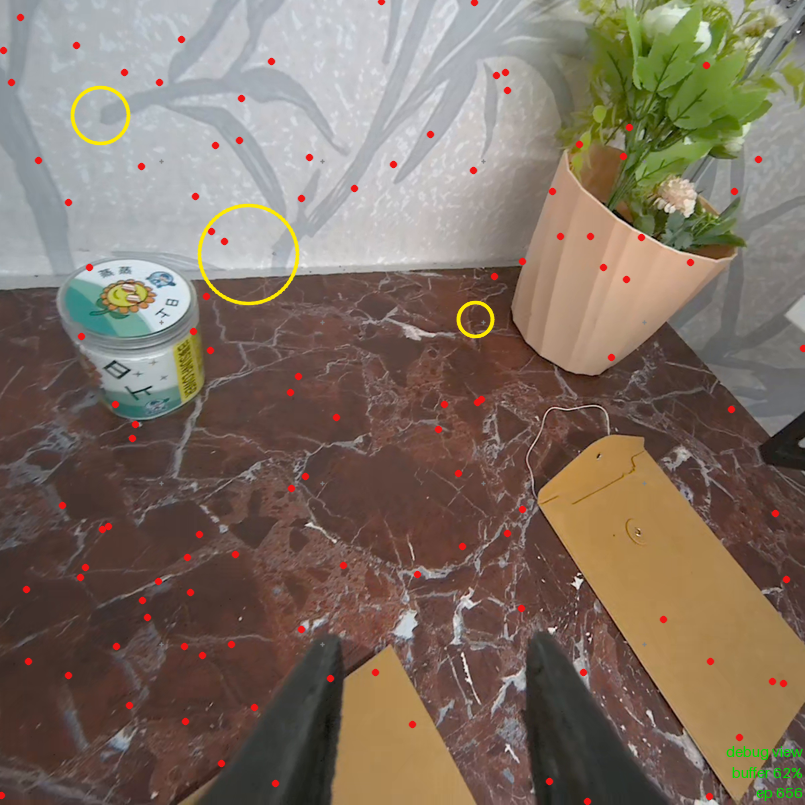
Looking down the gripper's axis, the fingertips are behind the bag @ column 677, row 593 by 23.2 centimeters.
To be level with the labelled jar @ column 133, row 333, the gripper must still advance 22.8 centimeters.
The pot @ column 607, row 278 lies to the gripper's right.
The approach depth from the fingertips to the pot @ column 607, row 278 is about 38.5 centimeters.
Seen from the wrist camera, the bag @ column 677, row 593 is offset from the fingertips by 22.5 centimeters right.
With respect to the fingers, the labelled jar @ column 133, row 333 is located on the left.
